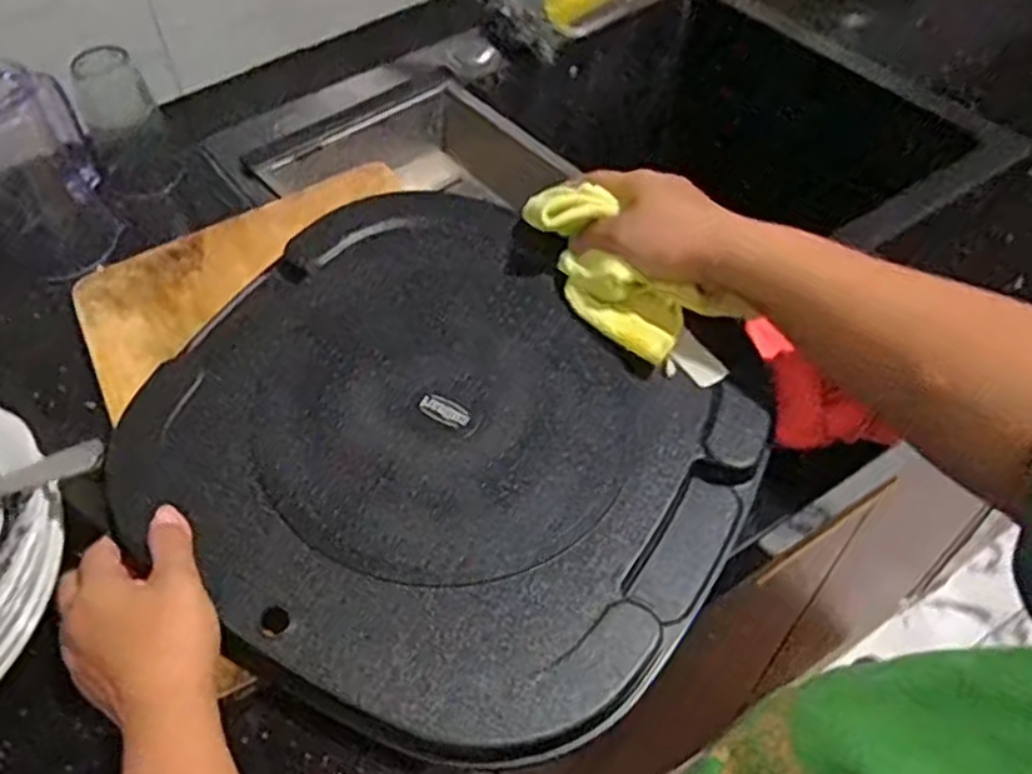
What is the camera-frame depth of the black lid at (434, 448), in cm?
48.1
